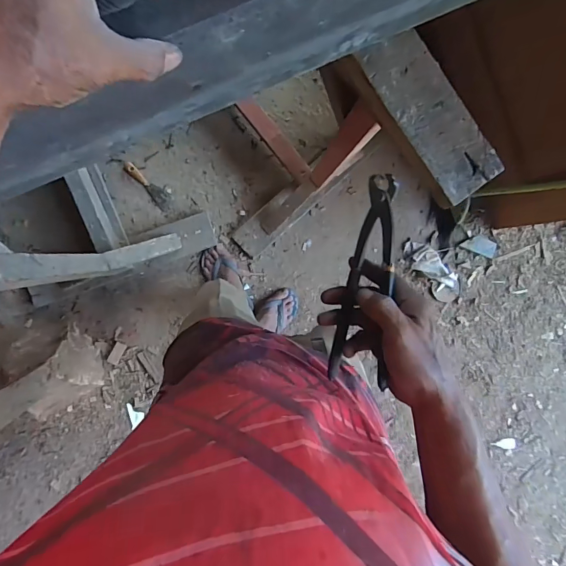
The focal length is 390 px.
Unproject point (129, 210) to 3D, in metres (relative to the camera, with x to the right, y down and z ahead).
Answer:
(-0.498, -0.235, 1.265)

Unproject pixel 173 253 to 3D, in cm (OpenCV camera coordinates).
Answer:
(-35.7, -9.5, 126.8)

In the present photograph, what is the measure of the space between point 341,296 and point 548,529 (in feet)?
5.45

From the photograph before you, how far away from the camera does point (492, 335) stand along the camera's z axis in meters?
1.36

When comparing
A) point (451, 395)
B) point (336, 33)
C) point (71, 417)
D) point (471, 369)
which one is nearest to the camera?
point (451, 395)

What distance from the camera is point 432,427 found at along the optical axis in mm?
364

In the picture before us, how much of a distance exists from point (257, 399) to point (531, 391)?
1439 millimetres

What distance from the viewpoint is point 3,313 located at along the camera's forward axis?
1252 millimetres

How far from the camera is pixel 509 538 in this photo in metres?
0.33

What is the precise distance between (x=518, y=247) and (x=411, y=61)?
3.757 ft

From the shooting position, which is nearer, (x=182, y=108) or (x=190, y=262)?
(x=182, y=108)

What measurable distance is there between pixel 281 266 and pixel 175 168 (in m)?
0.47

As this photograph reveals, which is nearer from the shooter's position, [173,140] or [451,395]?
[451,395]

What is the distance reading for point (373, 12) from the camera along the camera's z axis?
0.39 meters

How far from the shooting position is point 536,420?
1405mm

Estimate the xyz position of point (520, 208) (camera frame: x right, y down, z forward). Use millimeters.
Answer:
(850, -265, 1392)

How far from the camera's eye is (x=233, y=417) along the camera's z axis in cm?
30.5

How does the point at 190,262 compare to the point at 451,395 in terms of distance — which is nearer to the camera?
the point at 451,395

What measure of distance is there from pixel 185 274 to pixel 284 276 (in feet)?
1.08

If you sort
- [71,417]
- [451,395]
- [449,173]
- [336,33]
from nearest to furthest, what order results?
[451,395] → [336,33] → [449,173] → [71,417]

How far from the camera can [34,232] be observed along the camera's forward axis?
4.249 feet

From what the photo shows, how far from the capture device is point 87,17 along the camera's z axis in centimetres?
24.0

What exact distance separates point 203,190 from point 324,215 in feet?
1.35
